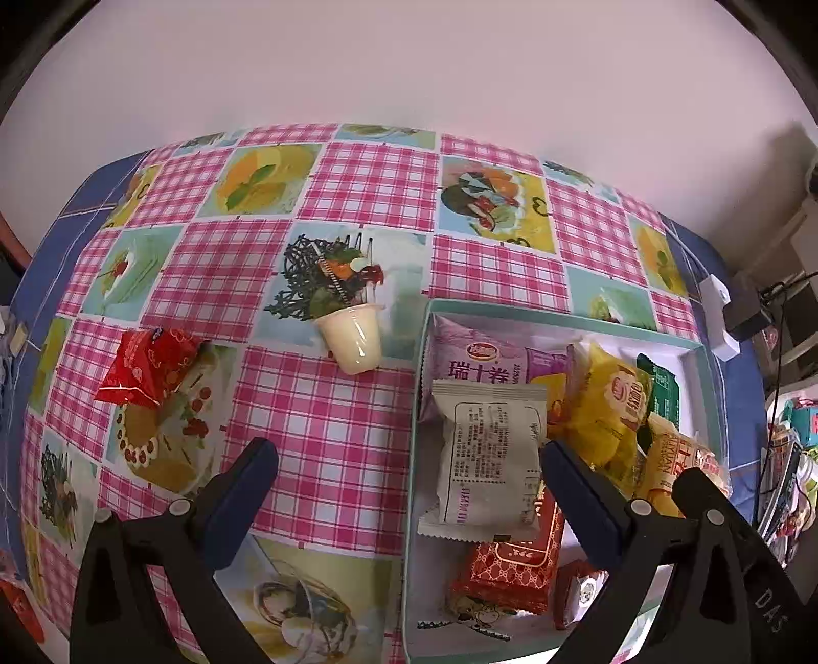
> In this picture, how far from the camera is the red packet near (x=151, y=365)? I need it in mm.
143 millimeters or so.
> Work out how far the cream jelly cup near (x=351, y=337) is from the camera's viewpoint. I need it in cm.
Somewhere near 17.9 centimeters.
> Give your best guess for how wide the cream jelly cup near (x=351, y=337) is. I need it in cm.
Maybe 3.3 centimeters.
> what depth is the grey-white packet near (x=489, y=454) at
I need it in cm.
Its depth is about 14.5 centimeters.
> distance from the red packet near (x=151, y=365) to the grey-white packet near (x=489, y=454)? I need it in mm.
That's roughly 198 millimeters.
